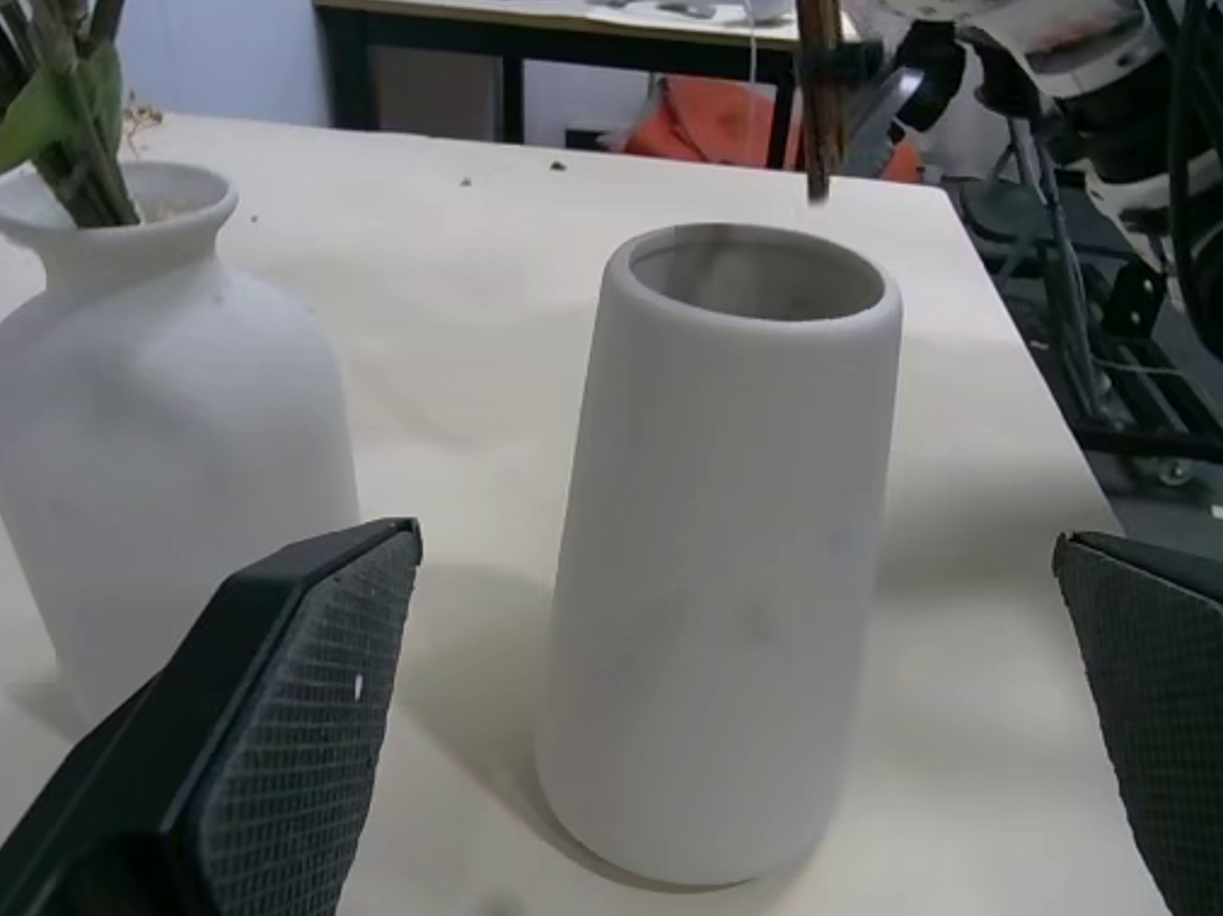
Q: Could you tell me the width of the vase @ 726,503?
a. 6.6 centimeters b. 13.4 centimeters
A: a. 6.6 centimeters
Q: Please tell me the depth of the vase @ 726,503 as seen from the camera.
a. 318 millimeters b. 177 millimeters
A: b. 177 millimeters
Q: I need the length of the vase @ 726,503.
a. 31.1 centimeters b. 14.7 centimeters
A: b. 14.7 centimeters
